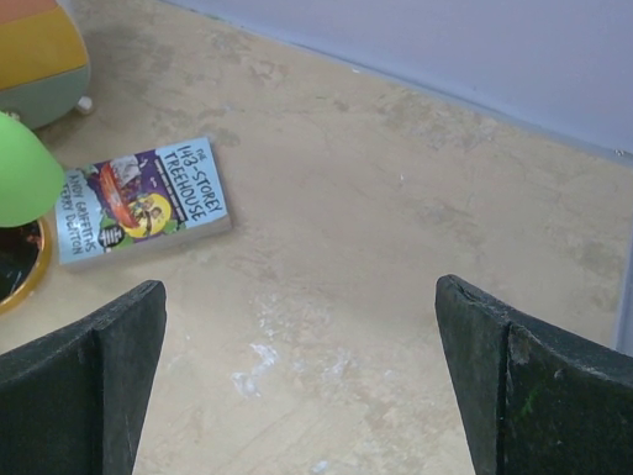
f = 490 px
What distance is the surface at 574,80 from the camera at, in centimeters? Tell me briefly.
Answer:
Roughly 62 cm.
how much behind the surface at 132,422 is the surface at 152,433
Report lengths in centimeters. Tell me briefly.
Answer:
Around 37 cm deeper.
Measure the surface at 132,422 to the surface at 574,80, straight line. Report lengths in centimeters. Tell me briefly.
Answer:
Around 67 cm, point to point.
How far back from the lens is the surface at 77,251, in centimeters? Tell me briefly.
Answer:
Its depth is about 55 cm.
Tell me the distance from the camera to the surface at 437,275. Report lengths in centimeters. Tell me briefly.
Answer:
Roughly 58 cm from the viewpoint.
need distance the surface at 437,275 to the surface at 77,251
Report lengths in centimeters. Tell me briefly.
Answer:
It's about 42 cm.
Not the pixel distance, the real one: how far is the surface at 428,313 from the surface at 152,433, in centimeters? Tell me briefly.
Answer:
I get 32 cm.
